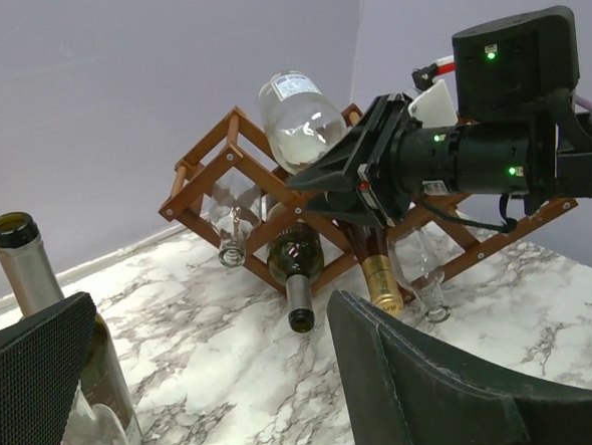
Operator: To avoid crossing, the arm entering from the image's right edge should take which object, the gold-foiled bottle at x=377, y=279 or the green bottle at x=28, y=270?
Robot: The gold-foiled bottle.
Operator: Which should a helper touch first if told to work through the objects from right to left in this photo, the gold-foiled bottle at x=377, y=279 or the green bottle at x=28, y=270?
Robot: The gold-foiled bottle.
